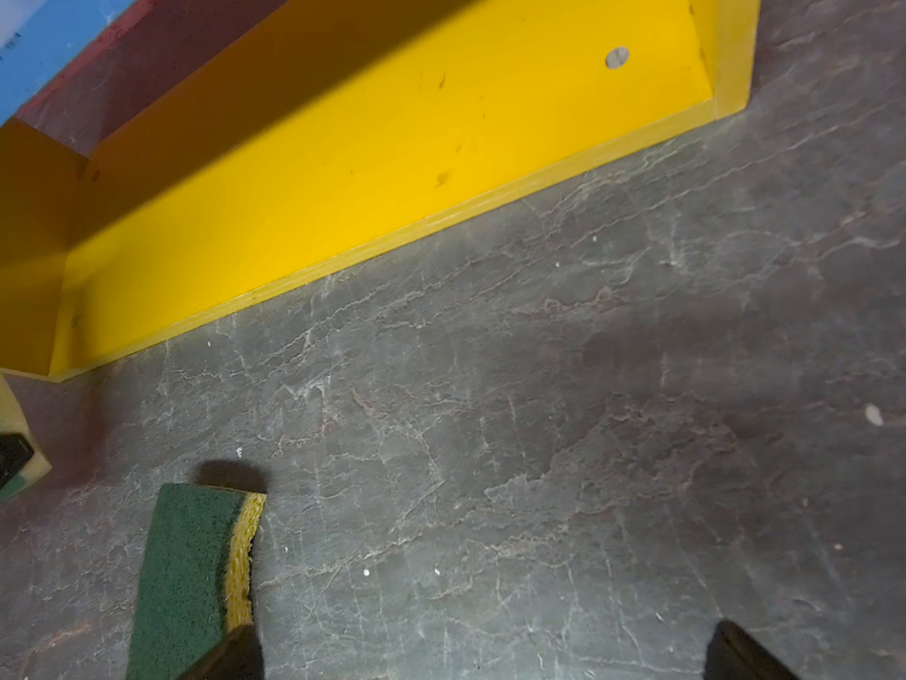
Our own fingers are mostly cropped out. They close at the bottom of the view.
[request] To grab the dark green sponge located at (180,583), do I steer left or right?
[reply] Left
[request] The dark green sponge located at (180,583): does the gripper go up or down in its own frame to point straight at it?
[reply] Down
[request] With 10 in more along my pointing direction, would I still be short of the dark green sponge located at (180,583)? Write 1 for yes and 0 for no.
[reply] 0
